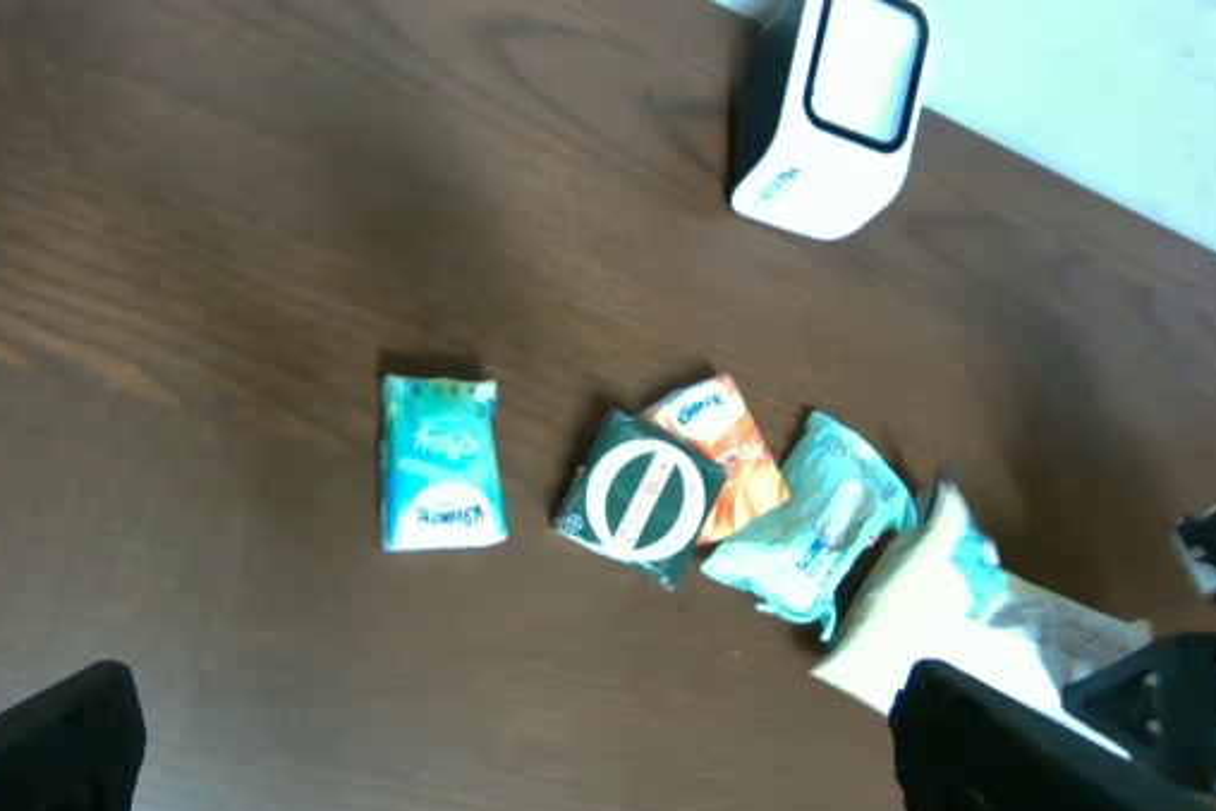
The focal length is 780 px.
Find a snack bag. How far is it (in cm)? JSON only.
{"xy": [704, 415], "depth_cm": 38.9}
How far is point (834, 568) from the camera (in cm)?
38.4
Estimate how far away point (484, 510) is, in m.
0.335
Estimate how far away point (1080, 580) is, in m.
0.500
